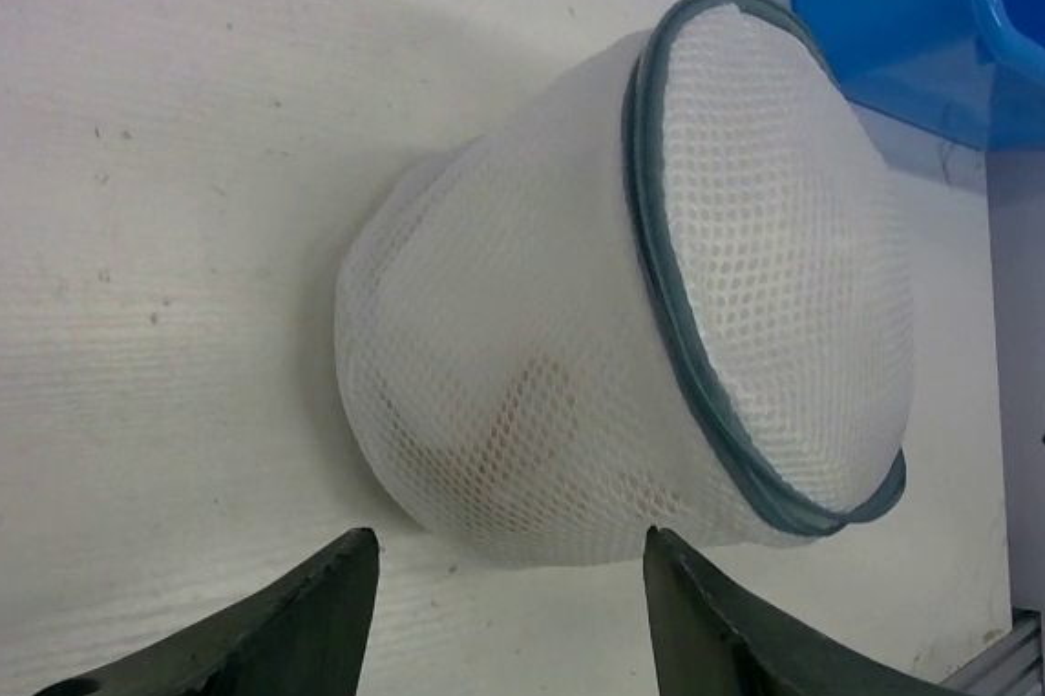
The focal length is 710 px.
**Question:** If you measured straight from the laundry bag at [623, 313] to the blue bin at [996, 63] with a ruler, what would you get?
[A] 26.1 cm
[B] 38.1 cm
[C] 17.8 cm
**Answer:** [B]

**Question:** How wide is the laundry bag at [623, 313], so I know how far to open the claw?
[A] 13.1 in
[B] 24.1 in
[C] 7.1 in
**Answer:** [C]

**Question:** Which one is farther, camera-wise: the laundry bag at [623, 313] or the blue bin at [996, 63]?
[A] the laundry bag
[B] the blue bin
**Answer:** [B]

